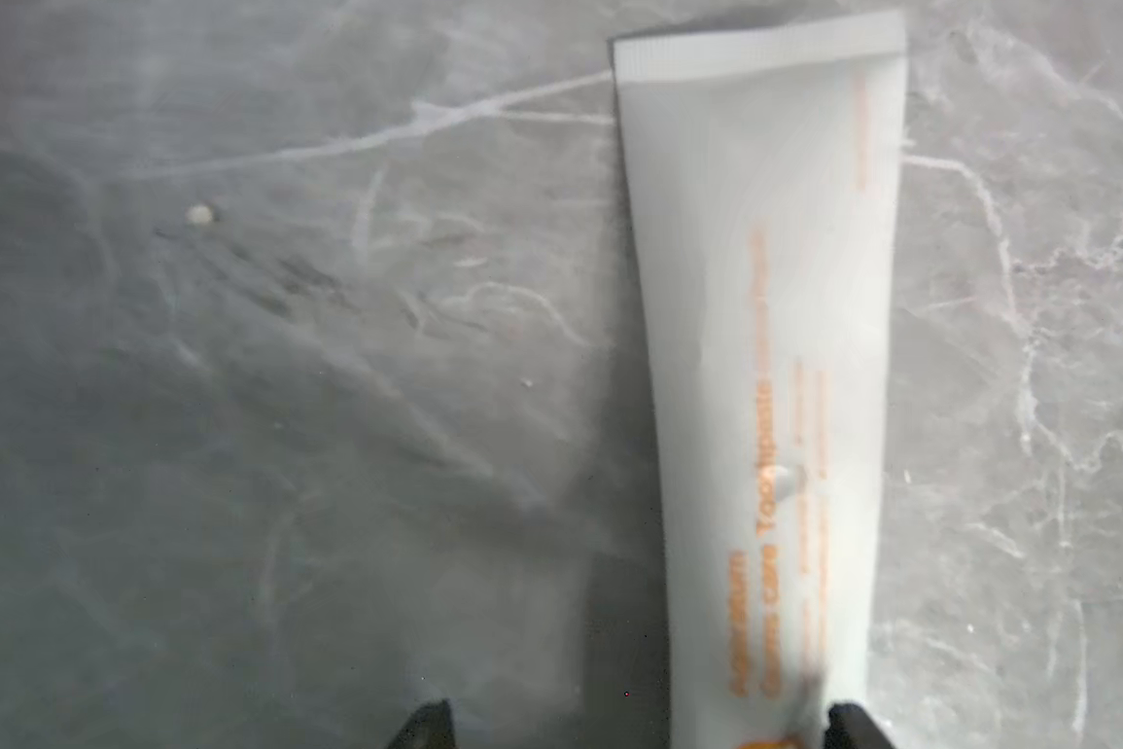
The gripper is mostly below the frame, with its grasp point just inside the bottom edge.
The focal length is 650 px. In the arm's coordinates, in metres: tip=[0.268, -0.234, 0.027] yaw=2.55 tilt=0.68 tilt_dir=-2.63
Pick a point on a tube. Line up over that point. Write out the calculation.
Tube: pixel (759, 117)
Going straight down, the gripper lands at: (622, 695)
Gap right in the image ≈ 0.023 m
Gap up in the image ≈ 0.095 m
Image right, in the arm's axes = (cos(yaw), sin(yaw)) = (cos(2.55), sin(2.55)) = (-0.830, 0.558)
Image up, in the arm's axes = (-sin(yaw), cos(yaw)) = (-0.558, -0.830)
Move = gap right × image right + gap up × image up = 0.023 × (-0.830, 0.558) + 0.095 × (-0.558, -0.830) = (-0.072, -0.066) m
Target = tip + move = (0.268, -0.234) + (-0.072, -0.066) = (0.196, -0.300) m
Length of the move = √((-0.072)² + (-0.066)²) = 0.098 m
Lined up before moving (within 0.02 m)? 0.098 ≥ 0.02, so no
